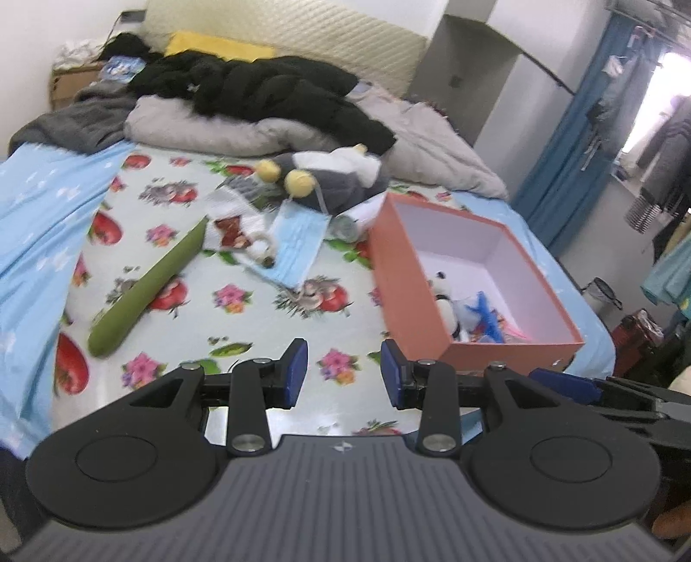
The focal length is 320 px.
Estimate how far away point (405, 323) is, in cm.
45.3
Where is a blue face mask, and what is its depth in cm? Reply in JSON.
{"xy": [298, 229], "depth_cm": 58.2}
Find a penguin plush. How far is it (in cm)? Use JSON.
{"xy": [349, 176], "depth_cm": 65.0}
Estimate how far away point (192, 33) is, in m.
1.342
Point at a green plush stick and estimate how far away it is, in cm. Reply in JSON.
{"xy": [111, 330], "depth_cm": 31.3}
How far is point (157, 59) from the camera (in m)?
1.308
